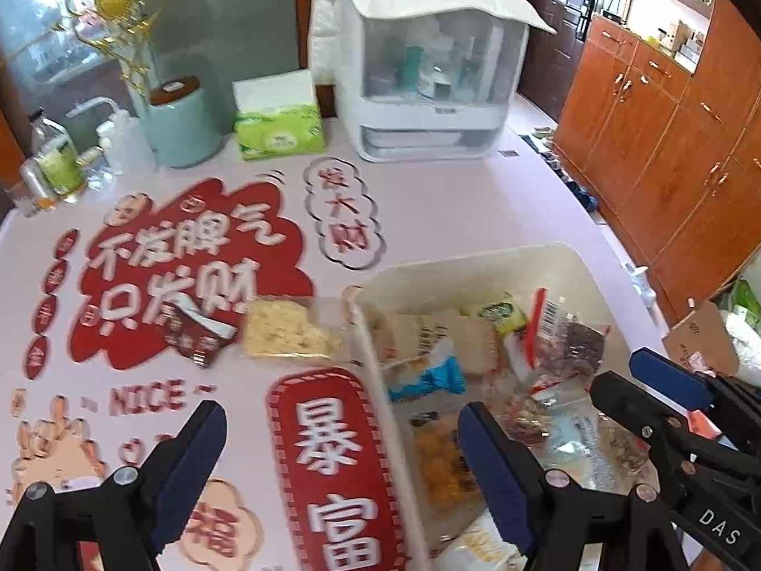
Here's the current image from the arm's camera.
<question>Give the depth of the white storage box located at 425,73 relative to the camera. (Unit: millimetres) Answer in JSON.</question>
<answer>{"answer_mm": 372}</answer>
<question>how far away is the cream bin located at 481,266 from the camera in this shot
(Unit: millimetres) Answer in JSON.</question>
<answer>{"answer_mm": 297}</answer>
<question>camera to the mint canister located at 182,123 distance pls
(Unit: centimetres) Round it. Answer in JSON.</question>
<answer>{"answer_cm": 43}</answer>
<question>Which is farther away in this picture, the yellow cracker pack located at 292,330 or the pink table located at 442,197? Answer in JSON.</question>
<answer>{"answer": "pink table"}</answer>
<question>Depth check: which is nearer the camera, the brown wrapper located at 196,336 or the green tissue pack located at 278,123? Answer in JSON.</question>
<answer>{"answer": "brown wrapper"}</answer>
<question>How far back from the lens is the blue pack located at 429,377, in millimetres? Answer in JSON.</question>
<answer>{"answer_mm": 280}</answer>
